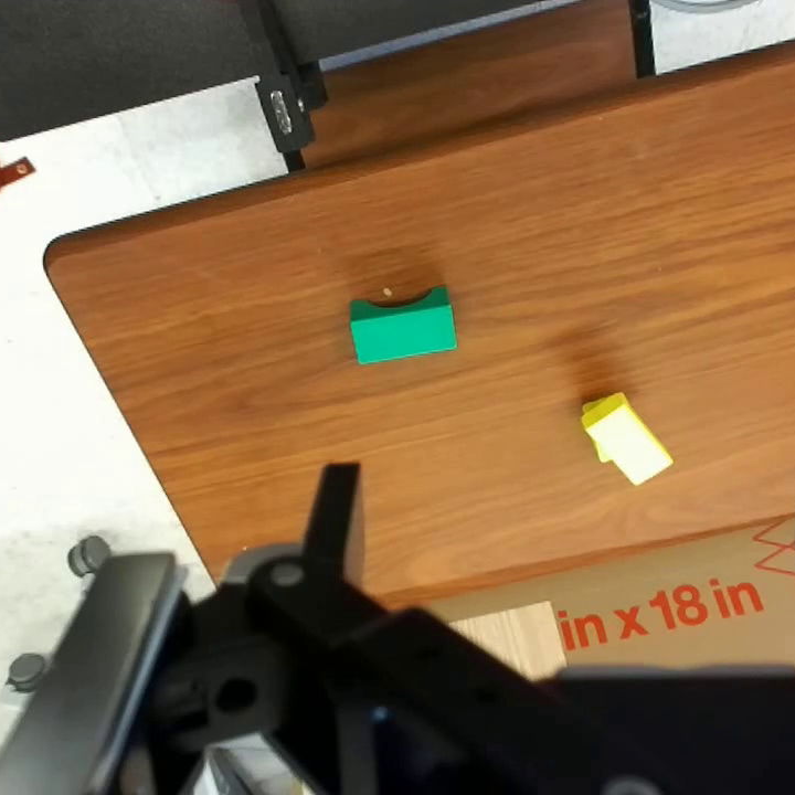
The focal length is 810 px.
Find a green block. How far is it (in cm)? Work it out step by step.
Pixel: (398, 332)
Edge pixels: (352, 333), (452, 317)
Span in pixels = √((452 - 352)² + (333 - 317)²) = 101 px
Physical span ≈ 5.9 cm
Distance from the camera = focal length · physical span / span in pixels = 810 · 5.9 / 101 = 47.3 cm
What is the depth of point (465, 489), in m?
0.59
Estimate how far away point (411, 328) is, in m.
0.48
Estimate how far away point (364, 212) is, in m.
0.47
